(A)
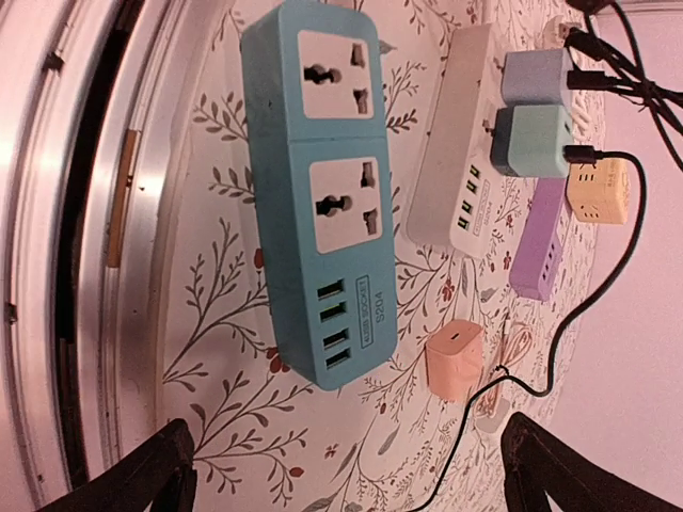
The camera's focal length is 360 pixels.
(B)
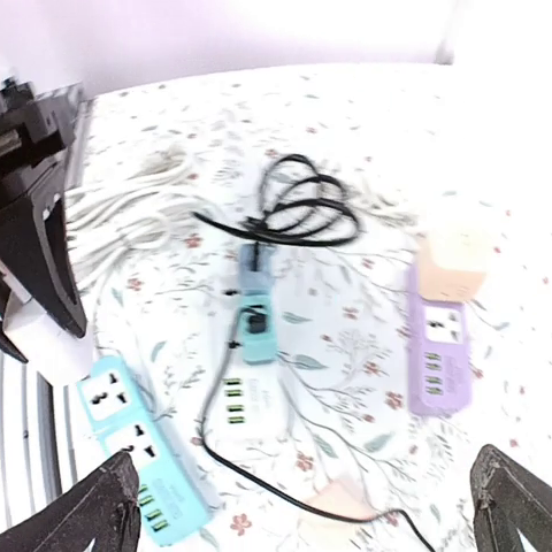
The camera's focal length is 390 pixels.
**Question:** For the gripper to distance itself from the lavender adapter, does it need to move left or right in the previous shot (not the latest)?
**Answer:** Left

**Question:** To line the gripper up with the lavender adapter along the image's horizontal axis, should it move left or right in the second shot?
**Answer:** Right

